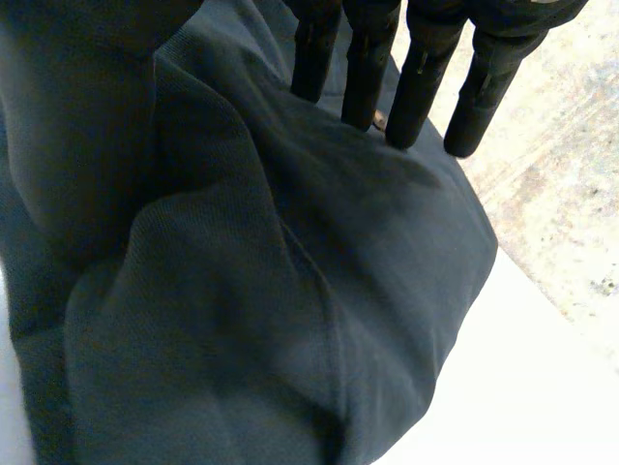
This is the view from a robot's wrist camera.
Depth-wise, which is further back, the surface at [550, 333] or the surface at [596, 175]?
The surface at [596, 175]
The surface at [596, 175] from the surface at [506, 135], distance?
Approximately 0.144 meters
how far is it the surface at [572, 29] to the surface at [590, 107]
Approximately 0.128 meters
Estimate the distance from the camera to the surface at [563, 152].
Approximately 0.579 meters
